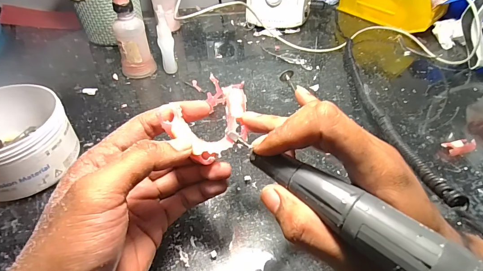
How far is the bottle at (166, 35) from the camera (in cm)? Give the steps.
Endpoints: (157, 5), (173, 74)
Physical size ≈ 9.2 cm
Size in the image = √((173 − 157)² + (74 − 5)²) = 71 px
Focal length ≈ 310 px
Depth = focal length × physical size / size in the image = 310 × 9.2 / 71 = 40.2 cm
